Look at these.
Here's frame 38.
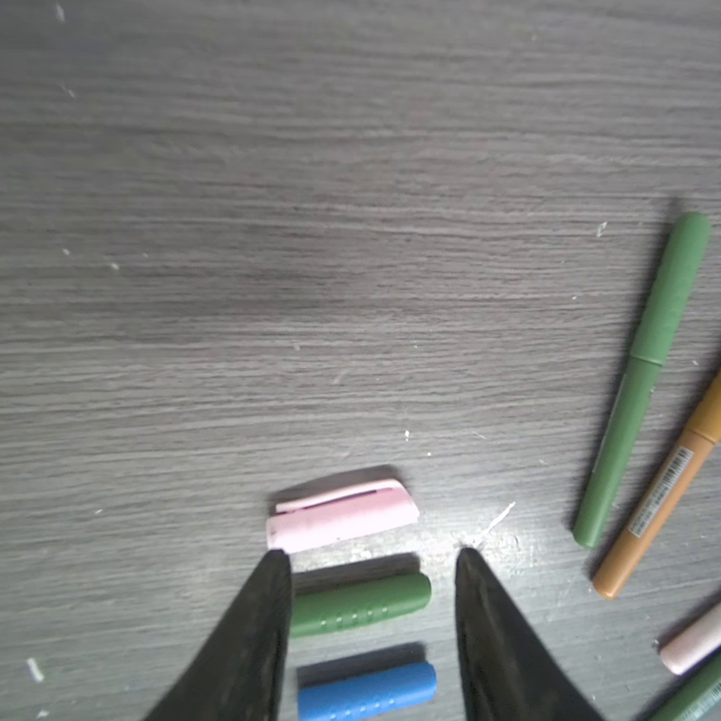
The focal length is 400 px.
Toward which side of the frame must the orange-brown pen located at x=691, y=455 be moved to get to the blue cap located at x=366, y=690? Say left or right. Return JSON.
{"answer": "left"}
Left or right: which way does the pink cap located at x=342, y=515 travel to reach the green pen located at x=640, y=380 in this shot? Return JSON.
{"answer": "right"}
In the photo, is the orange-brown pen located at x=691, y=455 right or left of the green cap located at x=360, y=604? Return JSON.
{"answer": "right"}
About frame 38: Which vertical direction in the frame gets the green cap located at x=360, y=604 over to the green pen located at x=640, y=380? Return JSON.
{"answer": "up"}
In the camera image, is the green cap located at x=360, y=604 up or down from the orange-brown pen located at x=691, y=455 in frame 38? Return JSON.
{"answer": "down"}
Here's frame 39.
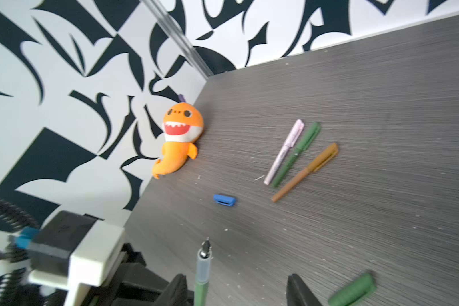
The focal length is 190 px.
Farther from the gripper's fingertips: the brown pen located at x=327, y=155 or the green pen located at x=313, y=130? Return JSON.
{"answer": "green pen"}
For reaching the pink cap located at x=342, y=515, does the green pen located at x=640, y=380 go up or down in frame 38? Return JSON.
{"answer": "down"}
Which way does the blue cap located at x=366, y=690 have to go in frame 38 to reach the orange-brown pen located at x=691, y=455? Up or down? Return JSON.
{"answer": "up"}
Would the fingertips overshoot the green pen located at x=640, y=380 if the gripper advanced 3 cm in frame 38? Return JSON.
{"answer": false}
